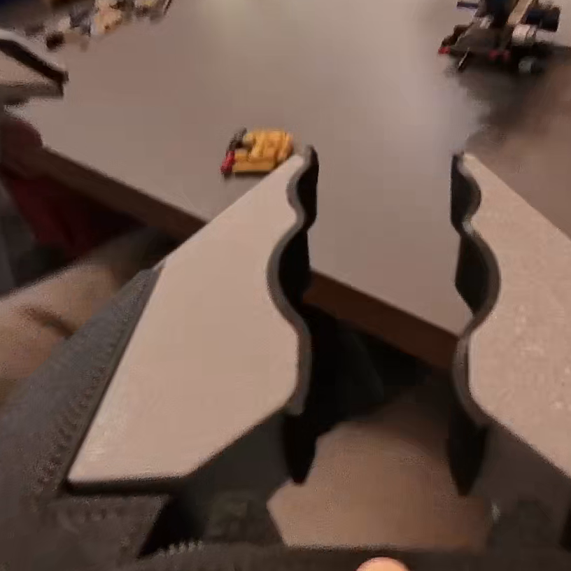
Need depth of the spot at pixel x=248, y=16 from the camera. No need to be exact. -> 0.49 meters.
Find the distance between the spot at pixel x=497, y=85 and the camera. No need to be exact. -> 0.34 meters.
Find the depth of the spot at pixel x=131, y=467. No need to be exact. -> 0.07 meters.
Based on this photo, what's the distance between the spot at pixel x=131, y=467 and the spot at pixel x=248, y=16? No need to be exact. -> 0.49 meters.
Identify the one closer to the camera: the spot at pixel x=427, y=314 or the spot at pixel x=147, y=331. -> The spot at pixel x=147, y=331.
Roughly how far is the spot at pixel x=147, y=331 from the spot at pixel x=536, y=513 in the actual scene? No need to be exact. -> 0.06 meters.
